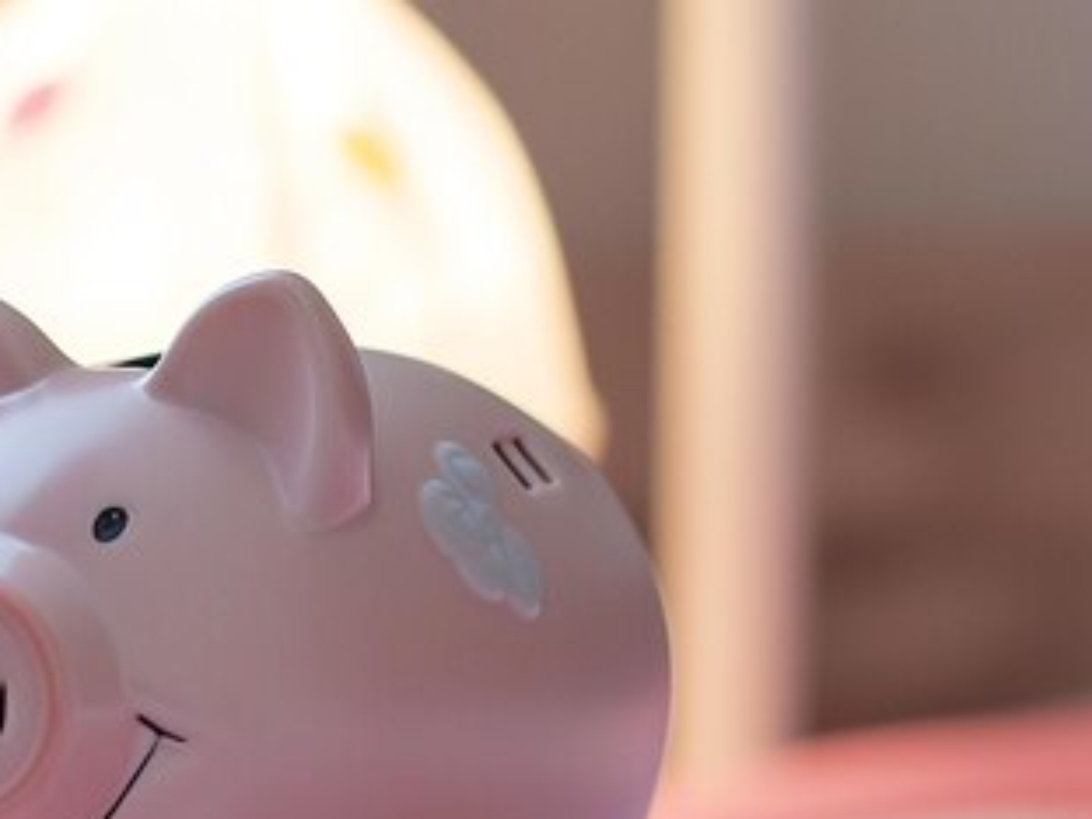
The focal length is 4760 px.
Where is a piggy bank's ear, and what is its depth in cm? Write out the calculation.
Pixel: (281, 390)
Endpoints: (215, 299), (365, 505)
Apparent size = sqrt((365 - 215)^2 + (505 - 299)^2) = 255 px
True size ≈ 4.3 cm
Distance = focal length * true size / apparent size = 4760 * 4.3 / 255 = 80.3 cm
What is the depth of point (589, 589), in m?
0.828
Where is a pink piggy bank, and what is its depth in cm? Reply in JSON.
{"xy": [229, 694], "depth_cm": 77.5}
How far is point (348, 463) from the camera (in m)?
0.786
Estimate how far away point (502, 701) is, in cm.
79.9
